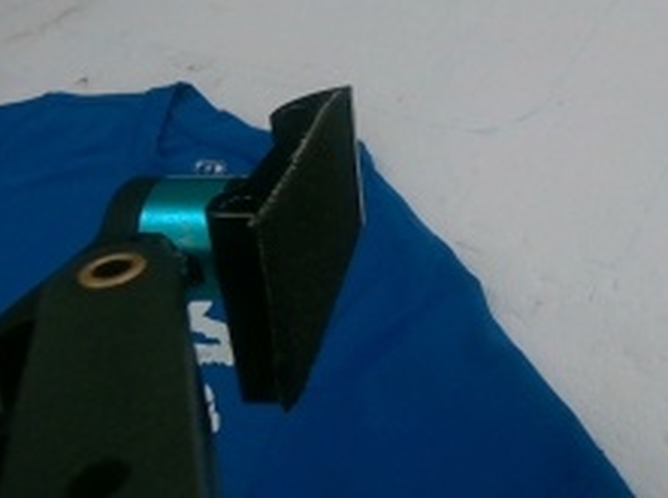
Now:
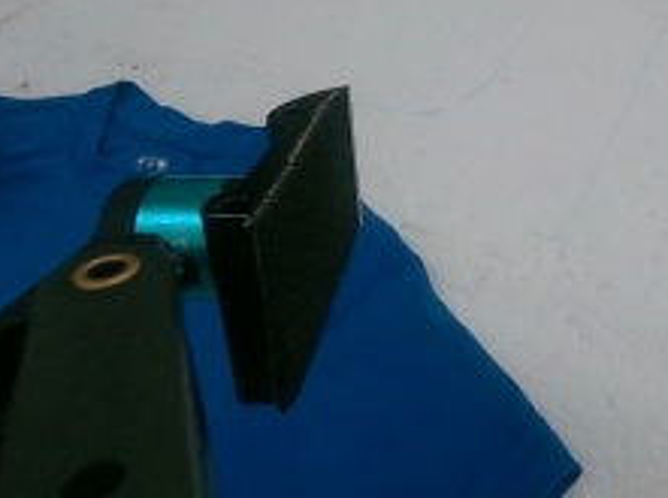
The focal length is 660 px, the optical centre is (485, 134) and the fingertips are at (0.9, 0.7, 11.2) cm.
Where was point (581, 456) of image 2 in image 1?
[638, 491]
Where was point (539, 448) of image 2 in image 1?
[595, 479]
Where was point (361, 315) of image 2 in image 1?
[418, 334]
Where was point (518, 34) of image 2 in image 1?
[571, 56]
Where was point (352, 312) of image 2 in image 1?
[408, 330]
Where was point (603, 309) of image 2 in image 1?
[659, 342]
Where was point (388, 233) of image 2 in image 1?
[445, 253]
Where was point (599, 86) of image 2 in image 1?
[654, 113]
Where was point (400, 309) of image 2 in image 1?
[456, 330]
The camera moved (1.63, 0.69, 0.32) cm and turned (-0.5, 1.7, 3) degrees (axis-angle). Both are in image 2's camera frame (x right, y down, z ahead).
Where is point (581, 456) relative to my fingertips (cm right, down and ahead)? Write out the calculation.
In image 1: (638, 491)
Lens distortion: small
Corrected for the turn = (638, 491) rotated by (0.5, -1.7, -3) degrees = (635, 473)
Parallax in x = 635 - 581 = 54 px
Pixels from centre = 635 - 485 = 150 px
Depth = (focal length · move right - pixels from centre · move ahead) / parallax = (660 · 1.63 - 150 · 0.32) / 54 = (1075.8 - 48) / 54 = 1027.8 / 54 = 19.0 cm
Right of the camera = (x - centre x) · depth / focal length = (581 - 485) · 19.0 / 660 = 2.8 cm
Down from the camera = (y - centre y) · depth / focal length = (456 - 134) · 19.0 / 660 = 9.3 cm
Offset = (right, down, depth) - fingertips = (2.8, 9.3, 19.0) - (0.9, 0.7, 11.2) = (1.9, 8.6, 7.8) cm
If I closed now, would that point be between the fingertips? no
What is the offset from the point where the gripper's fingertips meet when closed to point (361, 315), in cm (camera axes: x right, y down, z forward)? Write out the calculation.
In image 1: (418, 334)
Lens distortion: small
Corrected for the turn = (418, 334) rotated by (0.5, -1.7, -3) degrees = (409, 332)
Parallax in x = 409 - 361 = 48 px
Pixels from centre = 409 - 485 = -76 px
Depth = (focal length · move right - pixels from centre · move ahead) / parallax = (660 · 1.63 - (-76) · 0.32) / 48 = (1075.8 - (-24.32)) / 48 = 1100.12 / 48 = 22.9 cm
Right of the camera = (x - centre x) · depth / focal length = (361 - 485) · 22.9 / 660 = -4.3 cm
Down from the camera = (y - centre y) · depth / focal length = (315 - 134) · 22.9 / 660 = 6.3 cm
Offset = (right, down, depth) - fingertips = (-4.3, 6.3, 22.9) - (0.9, 0.7, 11.2) = (-5.2, 5.6, 11.7) cm
If I closed now, would that point be between the fingertips? no
